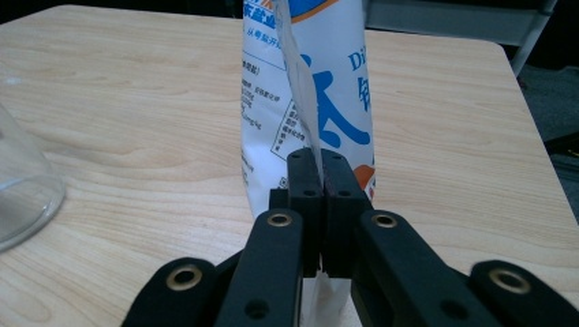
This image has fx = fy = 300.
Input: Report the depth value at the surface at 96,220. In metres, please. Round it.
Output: The surface at 96,220 sits about 0.20 metres away.
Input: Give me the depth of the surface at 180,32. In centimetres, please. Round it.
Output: I'd estimate 46 centimetres.
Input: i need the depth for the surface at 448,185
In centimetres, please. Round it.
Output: About 21 centimetres from the camera.
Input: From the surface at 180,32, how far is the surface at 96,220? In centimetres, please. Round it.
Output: Estimated: 36 centimetres.
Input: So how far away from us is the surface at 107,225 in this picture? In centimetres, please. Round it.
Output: Depth: 20 centimetres.
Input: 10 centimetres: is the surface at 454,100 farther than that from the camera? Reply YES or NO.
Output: YES
